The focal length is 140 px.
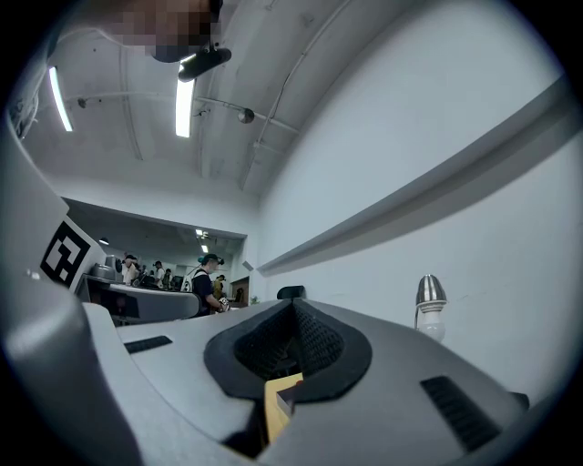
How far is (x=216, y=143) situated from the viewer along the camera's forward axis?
198.5 cm

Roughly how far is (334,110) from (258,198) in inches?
92.33

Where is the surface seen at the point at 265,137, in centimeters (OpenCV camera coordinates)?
(-41.8, -141.8, 182.1)

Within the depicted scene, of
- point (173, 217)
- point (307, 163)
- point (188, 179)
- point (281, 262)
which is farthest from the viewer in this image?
point (188, 179)

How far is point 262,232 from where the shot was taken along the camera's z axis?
7.625ft

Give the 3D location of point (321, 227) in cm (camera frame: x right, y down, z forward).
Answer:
(20.0, -2.7, 97.8)

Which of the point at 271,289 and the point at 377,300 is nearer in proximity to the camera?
the point at 377,300

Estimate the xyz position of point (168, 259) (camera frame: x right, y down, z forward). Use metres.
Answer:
(-5.771, 1.296, 4.996)

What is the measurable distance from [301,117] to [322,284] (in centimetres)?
205.8

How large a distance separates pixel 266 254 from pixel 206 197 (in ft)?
5.814

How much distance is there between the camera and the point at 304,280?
4.242 feet

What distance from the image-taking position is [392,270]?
62.5 centimetres

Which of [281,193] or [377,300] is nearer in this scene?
[377,300]

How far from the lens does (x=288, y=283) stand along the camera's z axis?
5.127 feet

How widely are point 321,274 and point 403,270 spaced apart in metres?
0.646

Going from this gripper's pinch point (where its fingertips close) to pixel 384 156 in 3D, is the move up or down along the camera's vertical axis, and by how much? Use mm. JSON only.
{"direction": "up", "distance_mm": 454}

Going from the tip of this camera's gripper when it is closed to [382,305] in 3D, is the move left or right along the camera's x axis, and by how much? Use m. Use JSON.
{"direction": "right", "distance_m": 0.491}

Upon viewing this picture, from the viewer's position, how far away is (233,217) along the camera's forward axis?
8.533 feet

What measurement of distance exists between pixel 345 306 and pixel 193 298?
37.41 inches

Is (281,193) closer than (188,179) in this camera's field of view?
Yes

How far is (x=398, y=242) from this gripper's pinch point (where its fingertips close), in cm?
76.2

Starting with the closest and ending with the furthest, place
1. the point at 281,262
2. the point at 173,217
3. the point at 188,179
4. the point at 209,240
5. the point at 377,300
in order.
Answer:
the point at 377,300 < the point at 281,262 < the point at 173,217 < the point at 188,179 < the point at 209,240

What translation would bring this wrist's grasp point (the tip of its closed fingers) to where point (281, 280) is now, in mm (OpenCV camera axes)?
(-141, 586, 1623)

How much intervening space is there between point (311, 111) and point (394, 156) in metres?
1.573

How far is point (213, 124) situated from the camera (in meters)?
1.596

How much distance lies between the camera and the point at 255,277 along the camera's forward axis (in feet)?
7.638

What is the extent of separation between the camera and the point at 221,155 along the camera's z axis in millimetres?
2237
